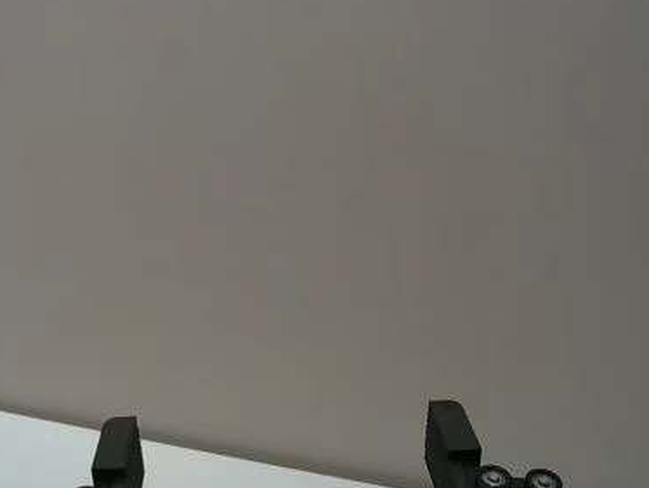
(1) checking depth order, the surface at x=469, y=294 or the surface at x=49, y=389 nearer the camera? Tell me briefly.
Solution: the surface at x=469, y=294
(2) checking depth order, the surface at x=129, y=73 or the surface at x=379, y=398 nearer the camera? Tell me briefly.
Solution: the surface at x=129, y=73
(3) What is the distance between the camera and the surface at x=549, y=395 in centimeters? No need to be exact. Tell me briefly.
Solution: Close to 43 cm.
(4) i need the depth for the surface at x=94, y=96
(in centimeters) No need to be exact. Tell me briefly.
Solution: Around 40 cm.
